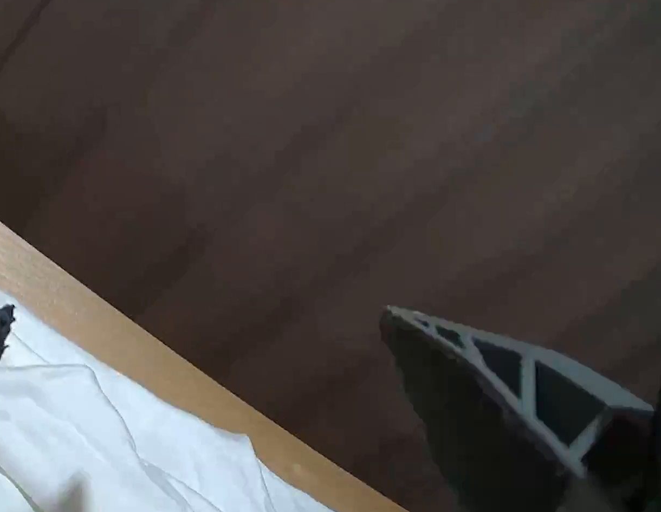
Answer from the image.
distance from camera to pixel (172, 10) (centimeters) = 66.7
proximity winner pixel (193, 389) vs pixel (112, 280) = pixel (193, 389)
d(pixel (96, 357), pixel (26, 189)) (centimeters) = 66.5
